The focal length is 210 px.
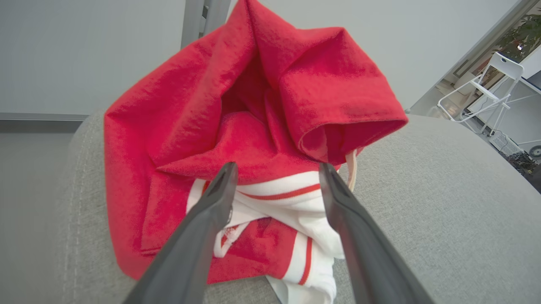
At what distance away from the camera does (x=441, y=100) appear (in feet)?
8.293

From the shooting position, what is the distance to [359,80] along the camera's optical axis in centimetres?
11.8

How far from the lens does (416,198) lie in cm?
24.2

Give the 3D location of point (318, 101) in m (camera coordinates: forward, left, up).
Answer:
(0.111, -0.026, 0.027)

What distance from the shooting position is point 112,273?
0.382 ft

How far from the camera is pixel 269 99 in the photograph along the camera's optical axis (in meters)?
0.132

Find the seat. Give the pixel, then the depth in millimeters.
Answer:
(444, 202), 258 millimeters

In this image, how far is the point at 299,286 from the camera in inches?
4.72

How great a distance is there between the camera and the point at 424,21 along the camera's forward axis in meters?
0.596

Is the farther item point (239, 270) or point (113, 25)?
point (113, 25)

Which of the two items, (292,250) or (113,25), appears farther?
(113,25)

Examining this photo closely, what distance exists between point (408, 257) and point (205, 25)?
49.3 centimetres

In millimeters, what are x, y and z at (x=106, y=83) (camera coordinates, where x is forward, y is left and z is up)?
(426, 346, 145)

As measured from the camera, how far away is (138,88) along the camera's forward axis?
0.408ft

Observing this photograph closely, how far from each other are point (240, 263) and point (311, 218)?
5.0 cm

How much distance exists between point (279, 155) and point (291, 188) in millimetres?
20

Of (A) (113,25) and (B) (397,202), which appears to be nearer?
(B) (397,202)

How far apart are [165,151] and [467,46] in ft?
3.690
